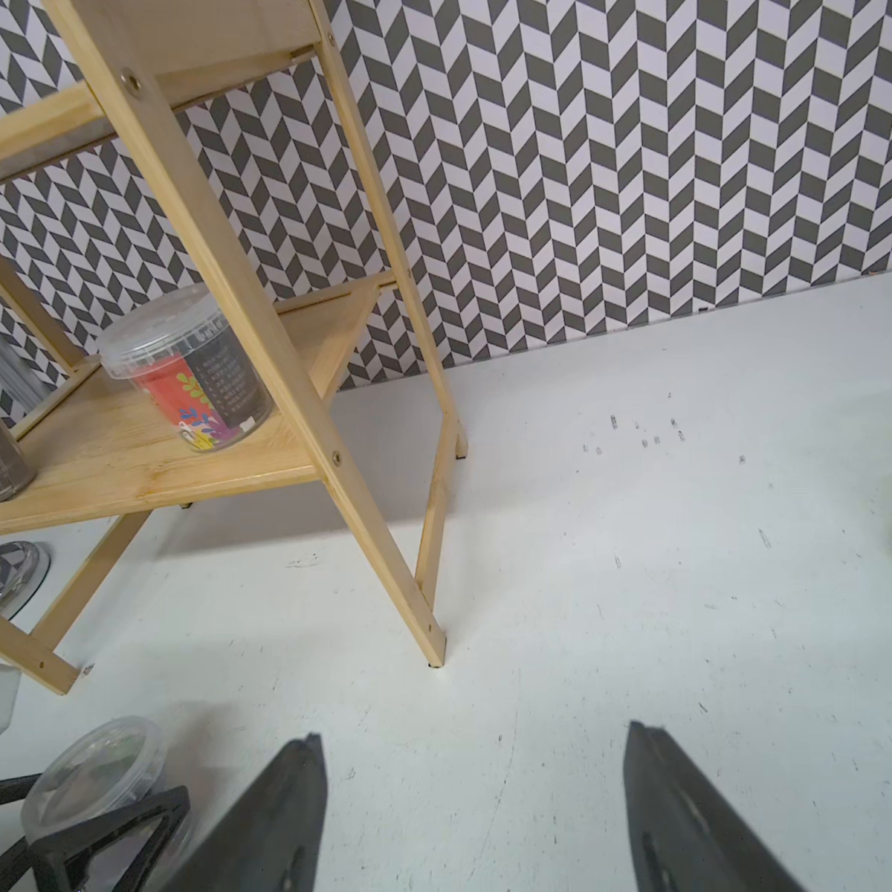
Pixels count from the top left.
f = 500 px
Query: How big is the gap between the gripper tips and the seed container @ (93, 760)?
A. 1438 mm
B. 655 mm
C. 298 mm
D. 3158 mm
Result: C
